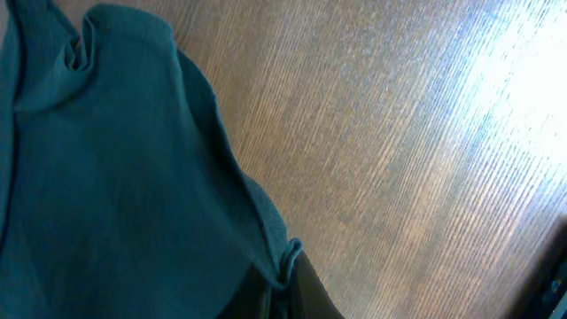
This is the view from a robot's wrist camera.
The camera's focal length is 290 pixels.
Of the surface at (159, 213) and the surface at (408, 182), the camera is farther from the surface at (159, 213).
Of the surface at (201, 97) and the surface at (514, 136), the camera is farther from the surface at (201, 97).
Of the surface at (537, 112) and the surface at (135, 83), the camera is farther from the surface at (135, 83).
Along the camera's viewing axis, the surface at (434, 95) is 210 millimetres out.
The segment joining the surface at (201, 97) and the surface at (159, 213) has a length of 112 millimetres.
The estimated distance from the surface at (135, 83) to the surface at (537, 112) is 312 millimetres.
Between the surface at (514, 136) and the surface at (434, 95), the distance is 61 millimetres.
